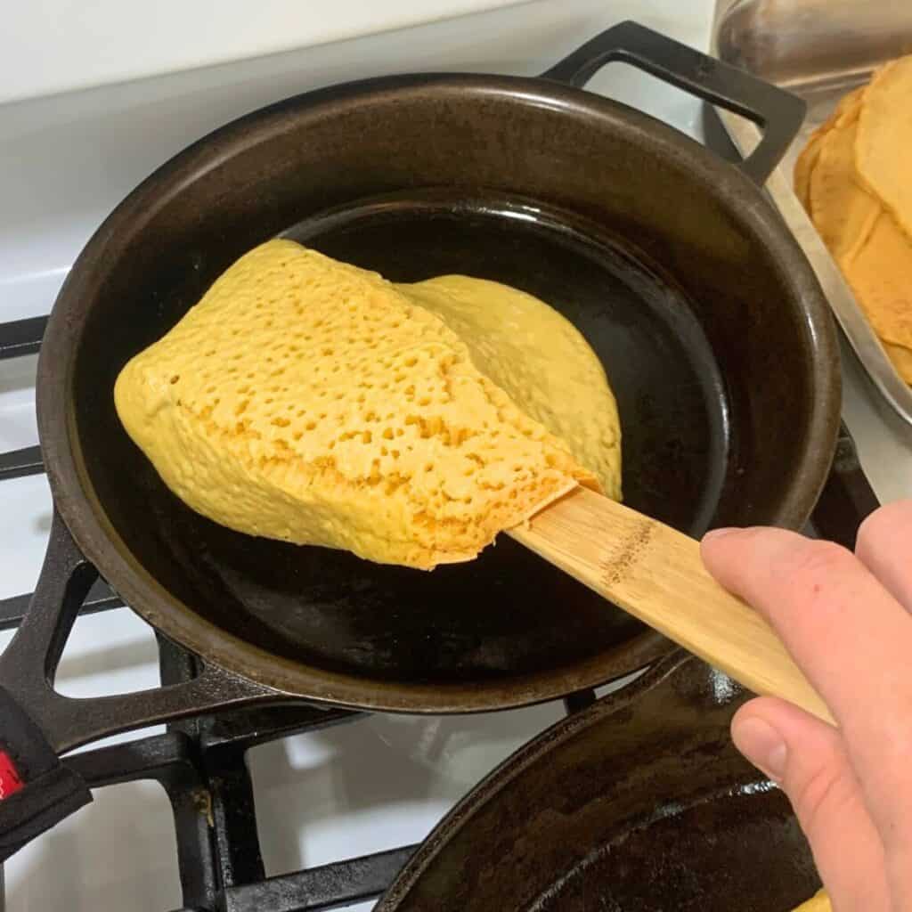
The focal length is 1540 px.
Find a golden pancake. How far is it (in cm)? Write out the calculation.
Location: (347, 412)
Edge pixels: (128, 365), (610, 474)
Span in pixels = sqrt((610 - 128)**2 + (474 - 365)**2) = 494 px
Real span ~ 16.5 cm
Distance from the camera = focal length * real span / span in pixels = 1540 * 16.5 / 494 = 51.4 cm
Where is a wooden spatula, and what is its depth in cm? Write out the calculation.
Location: (666, 590)
Edge pixels: (548, 507), (833, 720)
Span in pixels = sqrt((833 - 548)**2 + (720 - 507)**2) = 356 px
Real span ~ 10.4 cm
Distance from the camera = focal length * real span / span in pixels = 1540 * 10.4 / 356 = 45.0 cm
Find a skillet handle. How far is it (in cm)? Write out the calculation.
Location: (696, 83)
Edge pixels: (587, 41), (799, 128)
Span in pixels = sqrt((799 - 587)**2 + (128 - 41)**2) = 229 px
Real span ~ 8.5 cm
Distance from the camera = focal length * real span / span in pixels = 1540 * 8.5 / 229 = 57.2 cm
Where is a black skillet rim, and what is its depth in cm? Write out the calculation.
Location: (348, 686)
Edge pixels: (59, 500), (808, 270)
Span in pixels = sqrt((808 - 59)**2 + (500 - 270)**2) = 784 px
Real span ~ 26.2 cm
Distance from the camera = focal length * real span / span in pixels = 1540 * 26.2 / 784 = 51.5 cm
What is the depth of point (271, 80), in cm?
56.7
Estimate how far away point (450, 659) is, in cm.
53.4
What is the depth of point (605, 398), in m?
0.574
